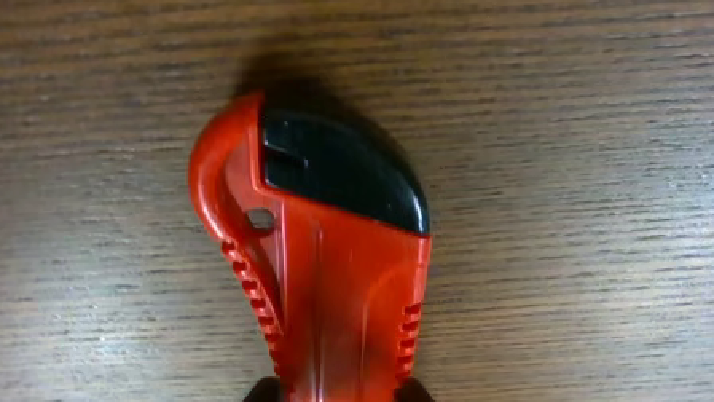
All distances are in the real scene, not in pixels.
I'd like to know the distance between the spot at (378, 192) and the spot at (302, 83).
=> 21 millimetres
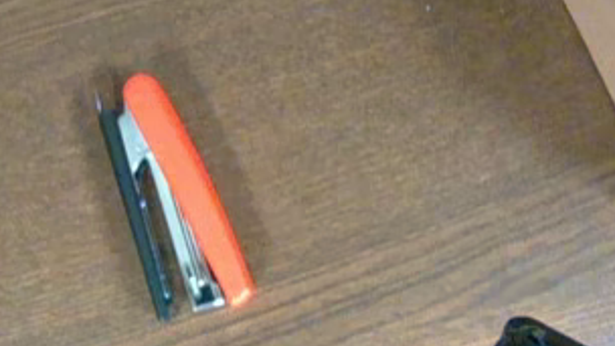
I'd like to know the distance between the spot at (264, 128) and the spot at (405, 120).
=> 60 millimetres
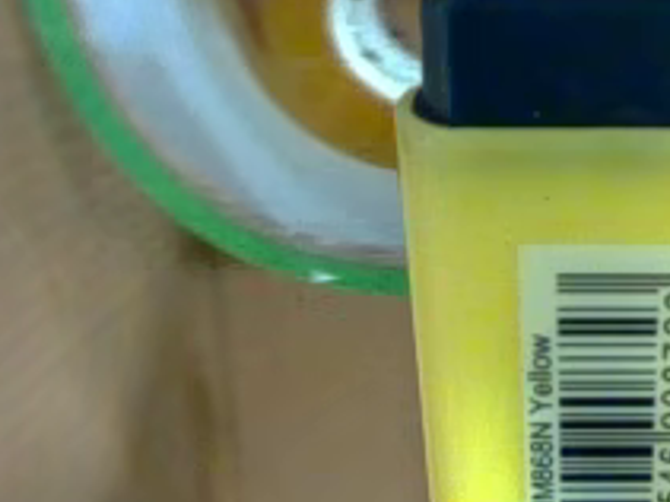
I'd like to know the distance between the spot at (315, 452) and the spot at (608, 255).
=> 155 millimetres
